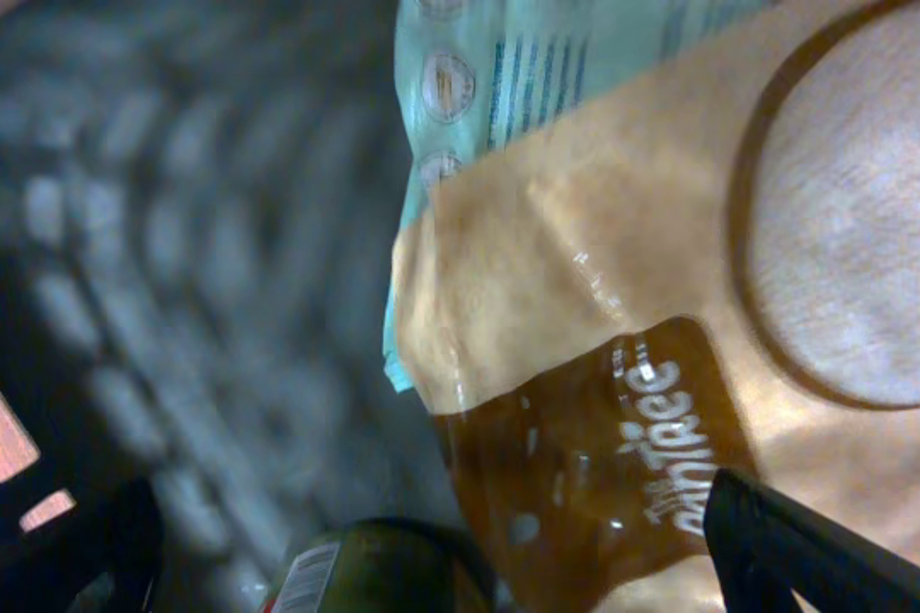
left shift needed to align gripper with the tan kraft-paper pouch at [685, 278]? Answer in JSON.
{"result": false}
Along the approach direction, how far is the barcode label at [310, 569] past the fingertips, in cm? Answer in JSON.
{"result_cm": 3.3}
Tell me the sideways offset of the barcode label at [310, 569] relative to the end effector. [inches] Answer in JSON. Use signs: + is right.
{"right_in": -1.3}
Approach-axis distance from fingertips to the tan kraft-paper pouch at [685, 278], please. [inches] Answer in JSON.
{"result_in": 1.1}
